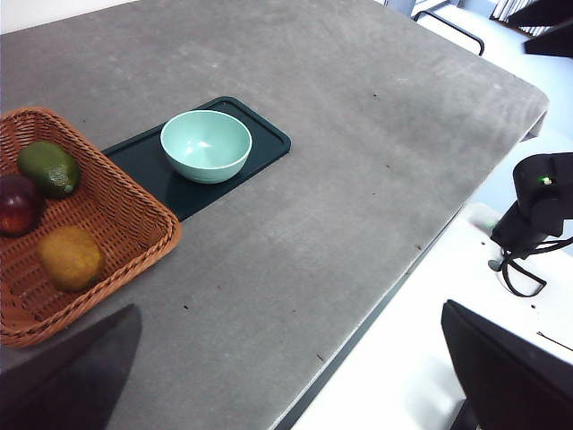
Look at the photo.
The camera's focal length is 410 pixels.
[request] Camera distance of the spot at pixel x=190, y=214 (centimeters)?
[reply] Estimated at 53.5 cm.
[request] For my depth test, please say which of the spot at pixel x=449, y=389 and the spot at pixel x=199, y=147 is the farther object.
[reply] My answer is the spot at pixel x=199, y=147.
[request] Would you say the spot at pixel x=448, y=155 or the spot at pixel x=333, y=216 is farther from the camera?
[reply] The spot at pixel x=448, y=155 is further.
